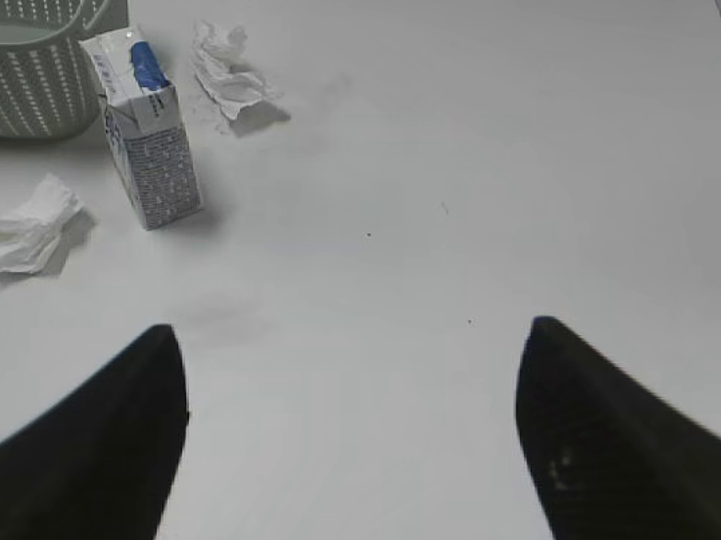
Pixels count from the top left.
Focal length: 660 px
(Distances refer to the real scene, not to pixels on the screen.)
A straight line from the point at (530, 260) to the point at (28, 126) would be 34.2 centimeters long.
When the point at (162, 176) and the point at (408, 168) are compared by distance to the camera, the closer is the point at (162, 176).
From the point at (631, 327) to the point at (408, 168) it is 17.8 centimeters.
